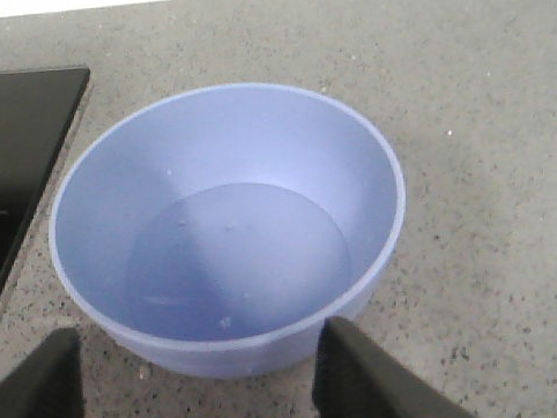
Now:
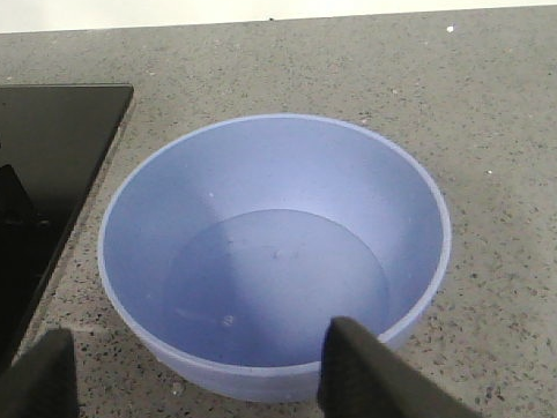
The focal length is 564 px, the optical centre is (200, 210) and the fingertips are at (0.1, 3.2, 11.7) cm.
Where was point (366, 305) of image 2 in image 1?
[330, 273]
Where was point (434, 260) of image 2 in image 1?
[389, 223]
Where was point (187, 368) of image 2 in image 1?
[151, 351]
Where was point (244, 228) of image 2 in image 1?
[205, 204]
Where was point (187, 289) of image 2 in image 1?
[150, 270]
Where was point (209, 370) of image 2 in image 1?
[174, 350]
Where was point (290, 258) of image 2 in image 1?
[253, 231]
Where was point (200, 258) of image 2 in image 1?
[162, 238]
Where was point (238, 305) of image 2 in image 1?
[202, 282]
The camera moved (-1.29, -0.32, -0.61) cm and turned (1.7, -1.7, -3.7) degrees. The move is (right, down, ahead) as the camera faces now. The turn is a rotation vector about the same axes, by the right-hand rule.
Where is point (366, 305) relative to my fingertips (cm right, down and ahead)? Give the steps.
Same point in image 1: (330, 273)
Lens distortion: small
Without the rotation = (330, 273) rotated by (-1.7, 1.7, 3.7) degrees = (343, 299)
Shift in x = 343 - 366 = -23 px
Pixels from centre = 343 - 200 = 143 px
Depth = (focal length · move right - pixels from centre · move ahead) / shift = (564 · (-1.29) - 143 · (-0.61)) / (-23) = (-727.56 - (-87.23)) / (-23) = -640.33 / (-23) = 27.8 cm
Right of the camera = (x - centre x) · depth / focal length = (366 - 200) · 27.8 / 564 = 8.2 cm
Down from the camera = (y - centre y) · depth / focal length = (305 - 210) · 27.8 / 564 = 4.7 cm
Offset = (right, down, depth) - fingertips = (8.2, 4.7, 27.8) - (0.1, 3.2, 11.7) = (8.1, 1.5, 16.1) cm
If I closed now, would that point be between the fingertips? no
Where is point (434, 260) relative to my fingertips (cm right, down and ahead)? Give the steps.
Same point in image 1: (389, 223)
Lens distortion: small
Without the rotation = (389, 223) rotated by (-1.7, 1.7, 3.7) degrees = (406, 253)
Shift in x = 406 - 434 = -28 px
Pixels from centre = 406 - 200 = 206 px
Depth = (focal length · move right - pixels from centre · move ahead) / shift = (564 · (-1.29) - 206 · (-0.61)) / (-28) = (-727.56 - (-125.66)) / (-28) = -601.9 / (-28) = 21.5 cm
Right of the camera = (x - centre x) · depth / focal length = (434 - 200) · 21.5 / 564 = 8.9 cm
Down from the camera = (y - centre y) · depth / focal length = (260 - 210) · 21.5 / 564 = 1.9 cm
Offset = (right, down, depth) - fingertips = (8.9, 1.9, 21.5) - (0.1, 3.2, 11.7) = (8.8, -1.3, 9.8) cm
If I closed now, would that point be between the fingertips? no
